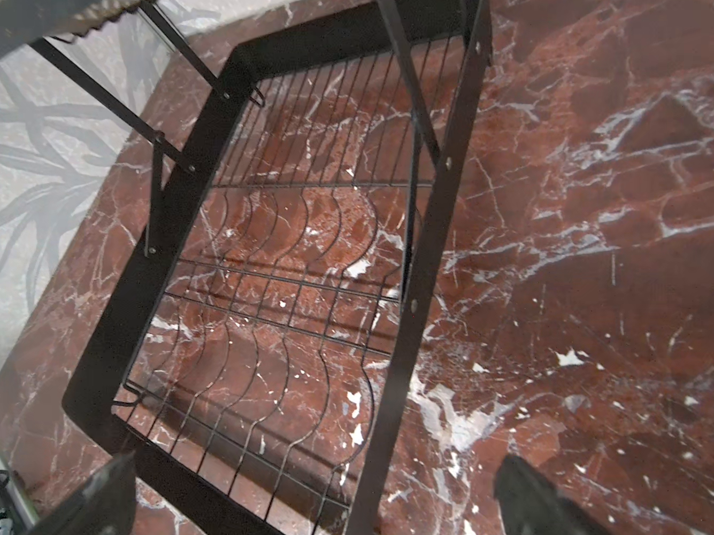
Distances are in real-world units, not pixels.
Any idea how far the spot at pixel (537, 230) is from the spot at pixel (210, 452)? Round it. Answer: 0.31 meters
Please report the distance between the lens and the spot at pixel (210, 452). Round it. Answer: 0.30 meters
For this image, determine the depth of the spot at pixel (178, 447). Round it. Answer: 0.32 meters
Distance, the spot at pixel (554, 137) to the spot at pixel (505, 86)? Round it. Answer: 0.07 meters
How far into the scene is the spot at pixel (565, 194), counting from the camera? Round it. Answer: 0.27 meters
